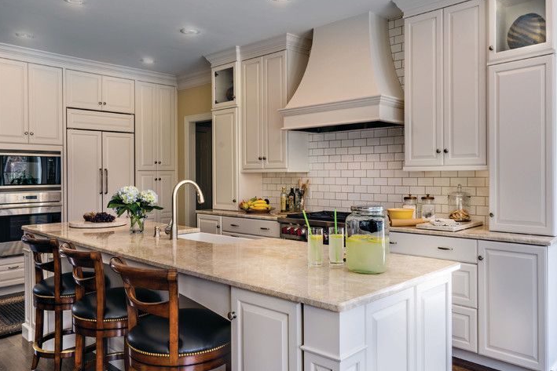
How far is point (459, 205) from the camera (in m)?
3.834
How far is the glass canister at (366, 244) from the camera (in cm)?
192.2
